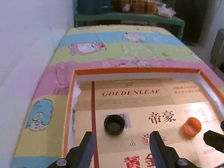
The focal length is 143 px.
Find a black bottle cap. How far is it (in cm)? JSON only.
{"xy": [114, 125], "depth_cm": 20.6}
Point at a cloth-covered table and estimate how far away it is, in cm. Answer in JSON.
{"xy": [125, 47], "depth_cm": 43.4}
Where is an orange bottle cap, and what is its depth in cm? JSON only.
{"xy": [192, 126], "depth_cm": 21.2}
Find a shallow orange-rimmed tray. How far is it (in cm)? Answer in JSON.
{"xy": [136, 70], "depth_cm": 29.3}
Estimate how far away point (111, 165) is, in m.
0.17
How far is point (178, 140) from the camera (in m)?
0.20
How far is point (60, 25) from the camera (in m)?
0.49
